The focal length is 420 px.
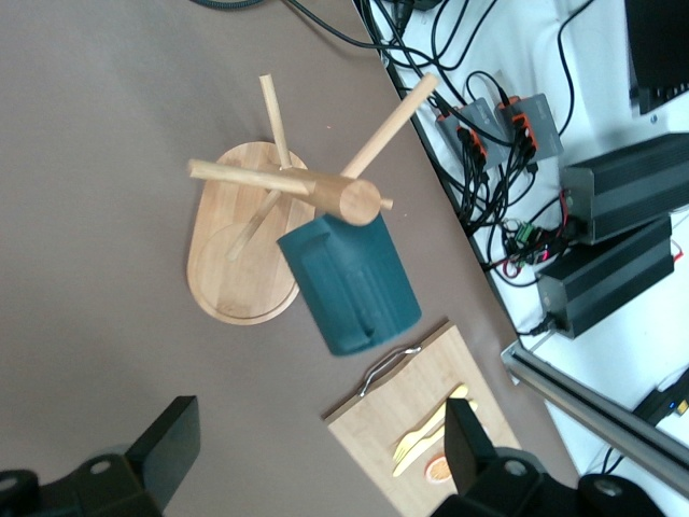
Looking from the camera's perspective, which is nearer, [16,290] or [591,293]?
[16,290]

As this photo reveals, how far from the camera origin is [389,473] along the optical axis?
0.66m

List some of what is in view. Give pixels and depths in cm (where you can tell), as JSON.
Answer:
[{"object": "mug tree", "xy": [242, 248]}, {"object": "cup", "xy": [350, 285], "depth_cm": 26.5}]

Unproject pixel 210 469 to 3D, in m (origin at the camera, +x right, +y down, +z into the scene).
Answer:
(-0.185, 0.277, 0.558)

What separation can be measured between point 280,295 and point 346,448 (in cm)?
26.4

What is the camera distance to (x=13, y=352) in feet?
1.44

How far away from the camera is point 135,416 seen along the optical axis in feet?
1.65

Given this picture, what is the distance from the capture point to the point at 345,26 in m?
0.48

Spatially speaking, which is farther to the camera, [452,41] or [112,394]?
[452,41]

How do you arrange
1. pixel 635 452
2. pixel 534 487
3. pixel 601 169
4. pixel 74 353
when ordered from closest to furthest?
pixel 534 487 < pixel 74 353 < pixel 635 452 < pixel 601 169

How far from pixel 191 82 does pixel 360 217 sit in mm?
316

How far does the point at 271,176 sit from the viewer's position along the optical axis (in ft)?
0.80

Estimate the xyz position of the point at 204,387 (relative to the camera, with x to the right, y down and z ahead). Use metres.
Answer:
(-0.182, 0.157, 0.525)

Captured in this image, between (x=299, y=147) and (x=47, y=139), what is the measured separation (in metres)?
0.25

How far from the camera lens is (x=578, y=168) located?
625 mm

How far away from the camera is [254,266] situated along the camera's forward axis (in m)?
0.50

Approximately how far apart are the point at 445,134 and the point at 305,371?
1.223 ft

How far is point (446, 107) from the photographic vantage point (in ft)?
1.75
